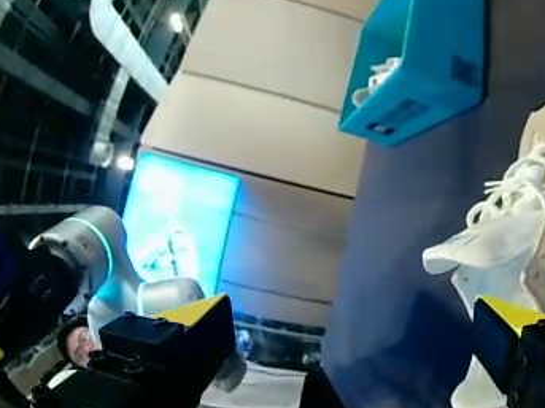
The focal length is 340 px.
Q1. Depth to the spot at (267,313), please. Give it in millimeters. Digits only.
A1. 2188

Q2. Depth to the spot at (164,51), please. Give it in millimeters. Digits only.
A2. 5504

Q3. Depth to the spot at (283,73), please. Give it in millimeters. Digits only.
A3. 2288

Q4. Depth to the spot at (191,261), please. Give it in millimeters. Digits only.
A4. 1900

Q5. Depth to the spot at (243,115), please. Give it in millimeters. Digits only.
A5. 2198

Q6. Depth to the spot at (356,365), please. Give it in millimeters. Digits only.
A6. 676

